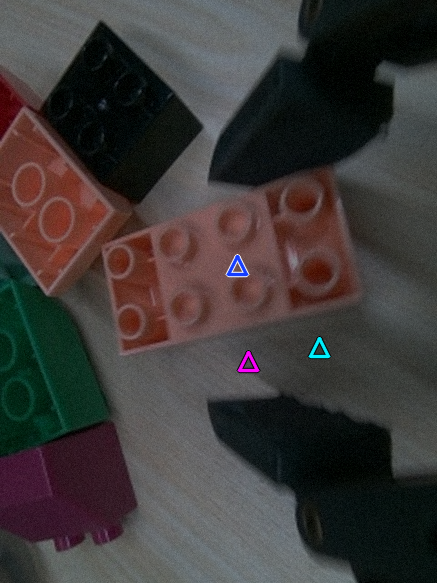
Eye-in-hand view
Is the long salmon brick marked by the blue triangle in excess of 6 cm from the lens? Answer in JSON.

{"answer": true}

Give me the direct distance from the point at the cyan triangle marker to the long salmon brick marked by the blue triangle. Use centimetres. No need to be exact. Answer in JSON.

{"answer_cm": 3}

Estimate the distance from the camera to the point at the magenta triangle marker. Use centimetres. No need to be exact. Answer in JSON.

{"answer_cm": 11}

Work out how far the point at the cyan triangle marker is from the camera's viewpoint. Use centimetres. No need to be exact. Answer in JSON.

{"answer_cm": 11}

